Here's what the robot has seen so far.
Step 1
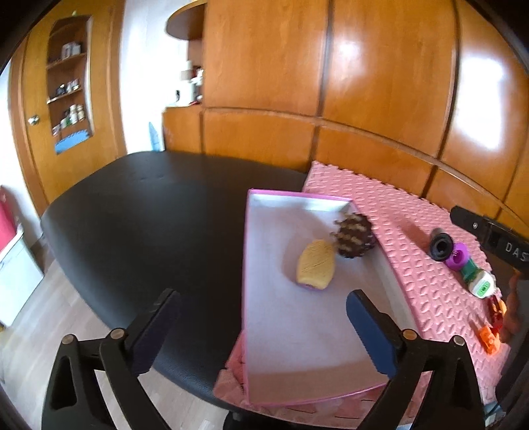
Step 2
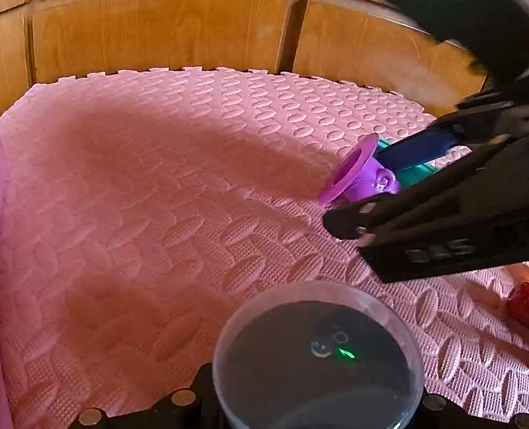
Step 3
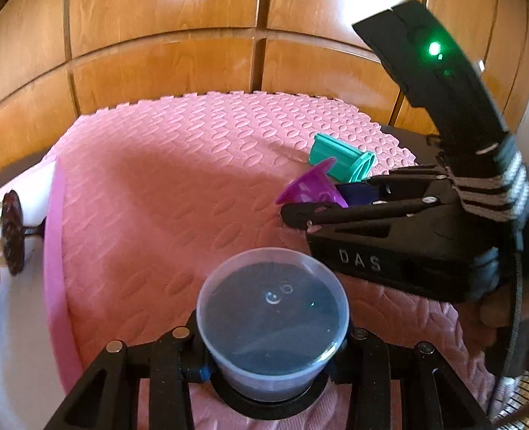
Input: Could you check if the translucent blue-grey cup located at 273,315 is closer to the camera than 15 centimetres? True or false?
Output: True
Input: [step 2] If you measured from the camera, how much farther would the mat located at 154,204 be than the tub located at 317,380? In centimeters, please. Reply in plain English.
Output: The mat located at 154,204 is farther from the camera than the tub located at 317,380 by 11.8 centimetres.
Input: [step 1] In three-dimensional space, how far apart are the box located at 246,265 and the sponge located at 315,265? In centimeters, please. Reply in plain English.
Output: The actual distance between the box located at 246,265 and the sponge located at 315,265 is close to 7.7 centimetres.
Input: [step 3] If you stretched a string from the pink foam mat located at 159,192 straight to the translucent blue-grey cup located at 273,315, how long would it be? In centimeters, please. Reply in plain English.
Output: The pink foam mat located at 159,192 and the translucent blue-grey cup located at 273,315 are 15.7 centimetres apart.
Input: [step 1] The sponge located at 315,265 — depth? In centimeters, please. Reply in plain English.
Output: In camera coordinates, the sponge located at 315,265 has a depth of 22.0 centimetres.
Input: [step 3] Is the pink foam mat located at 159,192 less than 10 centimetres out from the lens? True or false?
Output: False
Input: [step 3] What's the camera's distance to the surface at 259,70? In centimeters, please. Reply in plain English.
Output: By my estimate, the surface at 259,70 is 39.0 centimetres from the camera.
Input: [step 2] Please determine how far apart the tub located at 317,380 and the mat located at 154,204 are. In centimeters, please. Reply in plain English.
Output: Between the tub located at 317,380 and the mat located at 154,204, the distance is 14.7 centimetres.
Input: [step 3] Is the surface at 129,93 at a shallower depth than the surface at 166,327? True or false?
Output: False
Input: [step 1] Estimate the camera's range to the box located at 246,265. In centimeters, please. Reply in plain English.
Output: The distance from the camera to the box located at 246,265 is 21.7 centimetres.
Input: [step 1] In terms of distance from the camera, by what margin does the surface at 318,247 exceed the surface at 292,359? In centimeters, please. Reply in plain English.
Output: The additional distance from the camera to the surface at 318,247, beyond the surface at 292,359, is 8.0 centimetres.
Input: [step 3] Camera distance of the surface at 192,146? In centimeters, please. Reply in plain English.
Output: The distance from the camera to the surface at 192,146 is 24.1 centimetres.
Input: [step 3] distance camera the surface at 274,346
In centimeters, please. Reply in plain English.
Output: Measured from the camera, the surface at 274,346 is 6.3 centimetres away.
